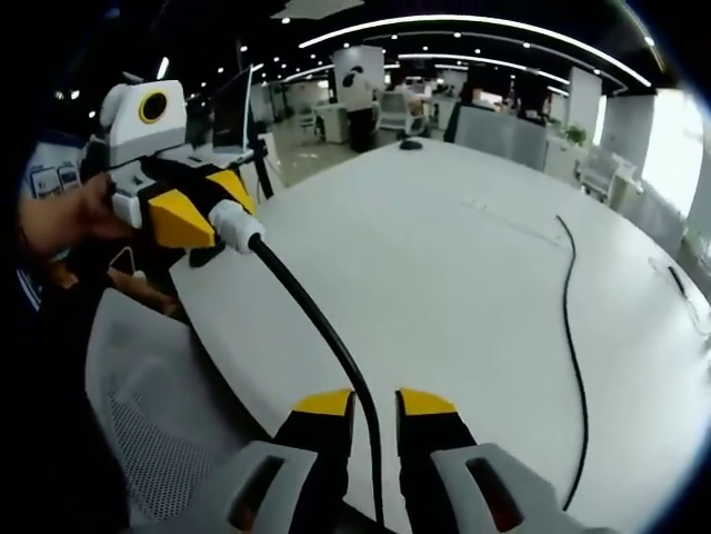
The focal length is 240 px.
The point at x=380, y=309 — depth?
31.6 centimetres.
please estimate depth for the point at x=394, y=88
218.7 centimetres.
How far is the point at x=341, y=138 beyond the point at x=231, y=229 as seen from the camera?
338.5 centimetres.
How far does the camera sit from the point at x=292, y=259?
39.9 centimetres.
